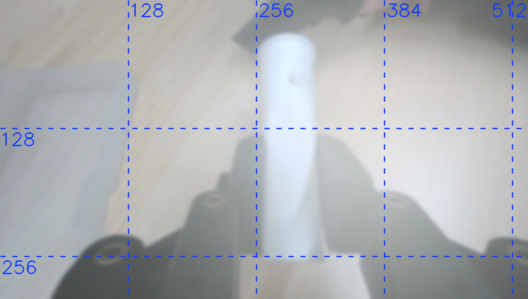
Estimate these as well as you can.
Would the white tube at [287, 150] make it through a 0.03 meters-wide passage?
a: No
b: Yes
b
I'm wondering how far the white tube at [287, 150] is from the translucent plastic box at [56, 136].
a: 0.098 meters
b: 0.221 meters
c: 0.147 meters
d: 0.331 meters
c
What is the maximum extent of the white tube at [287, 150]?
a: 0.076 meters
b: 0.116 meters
a
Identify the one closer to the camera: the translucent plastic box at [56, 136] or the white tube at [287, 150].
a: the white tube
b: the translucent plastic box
a
